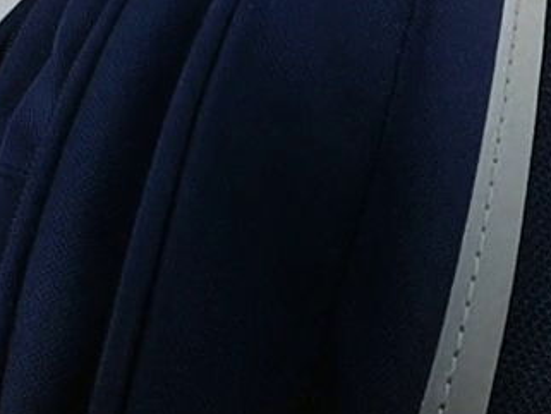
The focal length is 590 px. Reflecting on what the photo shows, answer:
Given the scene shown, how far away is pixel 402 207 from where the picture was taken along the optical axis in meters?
0.086

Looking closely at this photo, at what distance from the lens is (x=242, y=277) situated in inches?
3.36

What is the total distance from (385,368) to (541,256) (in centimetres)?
3.6

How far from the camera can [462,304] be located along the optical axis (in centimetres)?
7.7

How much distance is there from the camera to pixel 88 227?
0.305 feet

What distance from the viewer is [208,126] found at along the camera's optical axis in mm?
93

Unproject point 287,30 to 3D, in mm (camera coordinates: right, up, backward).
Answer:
(2, 30, -98)

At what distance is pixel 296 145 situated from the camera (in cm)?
9.2

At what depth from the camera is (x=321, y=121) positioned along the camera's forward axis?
0.093 meters

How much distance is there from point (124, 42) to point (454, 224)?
0.068 metres

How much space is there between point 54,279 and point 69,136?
26mm

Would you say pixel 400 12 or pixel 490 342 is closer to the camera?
pixel 490 342

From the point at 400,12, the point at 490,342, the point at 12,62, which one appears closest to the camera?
the point at 490,342

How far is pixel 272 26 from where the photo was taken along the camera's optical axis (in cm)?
9.8

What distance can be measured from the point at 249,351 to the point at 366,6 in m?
0.061

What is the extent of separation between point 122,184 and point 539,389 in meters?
0.076

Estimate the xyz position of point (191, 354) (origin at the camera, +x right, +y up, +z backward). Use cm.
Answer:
(-1.2, -2.1, -8.1)

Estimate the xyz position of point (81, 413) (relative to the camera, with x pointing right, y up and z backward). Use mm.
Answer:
(-30, -31, -83)

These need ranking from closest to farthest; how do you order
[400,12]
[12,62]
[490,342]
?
[490,342] → [400,12] → [12,62]

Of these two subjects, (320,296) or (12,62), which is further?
(12,62)

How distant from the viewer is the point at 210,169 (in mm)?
90

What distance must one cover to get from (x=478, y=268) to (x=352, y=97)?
0.112 ft

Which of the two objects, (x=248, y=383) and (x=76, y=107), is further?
(x=76, y=107)
